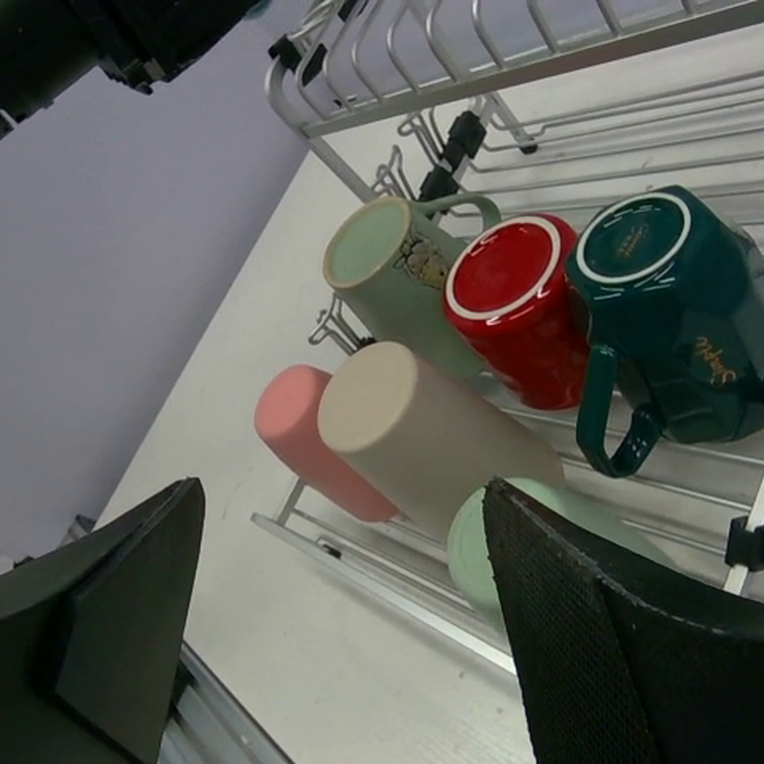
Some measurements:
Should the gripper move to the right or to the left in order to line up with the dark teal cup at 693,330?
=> right
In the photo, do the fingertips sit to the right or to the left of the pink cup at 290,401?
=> right
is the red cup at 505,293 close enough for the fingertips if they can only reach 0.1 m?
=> nope
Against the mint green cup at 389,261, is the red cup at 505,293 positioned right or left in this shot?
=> right
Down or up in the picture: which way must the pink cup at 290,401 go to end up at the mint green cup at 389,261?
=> up
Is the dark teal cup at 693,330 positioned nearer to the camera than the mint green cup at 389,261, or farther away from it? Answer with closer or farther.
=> closer
